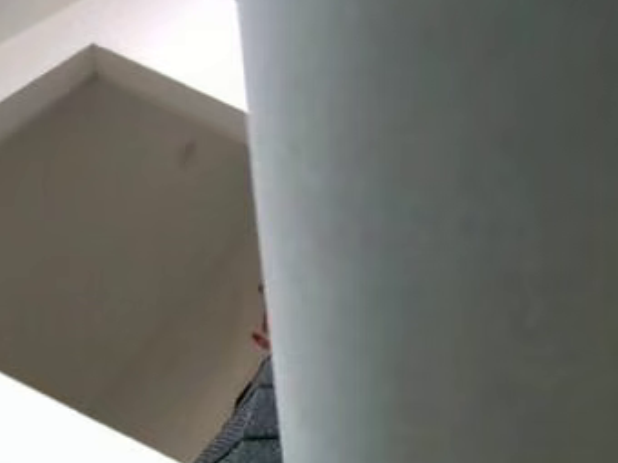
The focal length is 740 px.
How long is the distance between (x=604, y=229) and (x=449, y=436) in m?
0.020

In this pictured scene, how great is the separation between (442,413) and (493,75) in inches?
0.98

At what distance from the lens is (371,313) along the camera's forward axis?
0.055m

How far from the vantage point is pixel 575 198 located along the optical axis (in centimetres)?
4.8

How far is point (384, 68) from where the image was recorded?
0.050m

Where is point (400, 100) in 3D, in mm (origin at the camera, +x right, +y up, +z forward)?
(6, 9, 50)

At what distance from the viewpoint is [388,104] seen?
0.051 metres

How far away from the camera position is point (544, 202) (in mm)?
48

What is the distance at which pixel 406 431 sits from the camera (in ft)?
0.182

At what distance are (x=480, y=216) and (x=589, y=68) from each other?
0.012 metres

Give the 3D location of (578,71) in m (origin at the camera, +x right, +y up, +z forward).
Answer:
(0.017, 0.010, 0.046)

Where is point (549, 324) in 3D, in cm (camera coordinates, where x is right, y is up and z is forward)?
(1.7, -0.7, 5.0)

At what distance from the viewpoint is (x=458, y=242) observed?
0.051m

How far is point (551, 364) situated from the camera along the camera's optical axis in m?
0.051

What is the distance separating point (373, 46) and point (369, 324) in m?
0.020

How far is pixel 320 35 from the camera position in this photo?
0.173 feet

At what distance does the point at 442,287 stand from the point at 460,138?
0.035 feet
